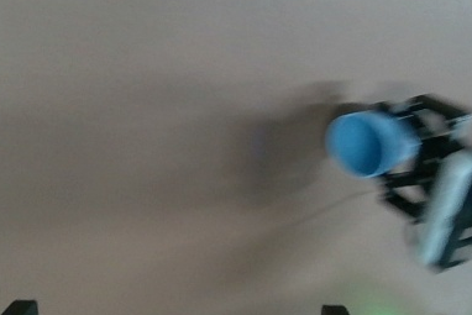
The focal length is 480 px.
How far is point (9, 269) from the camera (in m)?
0.48
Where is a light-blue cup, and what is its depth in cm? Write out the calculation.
Location: (370, 141)
Opposite edges: (337, 158), (404, 121)
Size in pixels = sqrt((404 - 337)^2 + (158 - 121)^2) = 77 px
Real size ≈ 8.4 cm
Distance = focal length * real size / size in pixels = 480 * 8.4 / 77 = 52.4 cm
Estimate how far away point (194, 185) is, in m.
0.55
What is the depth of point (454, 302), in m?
0.98
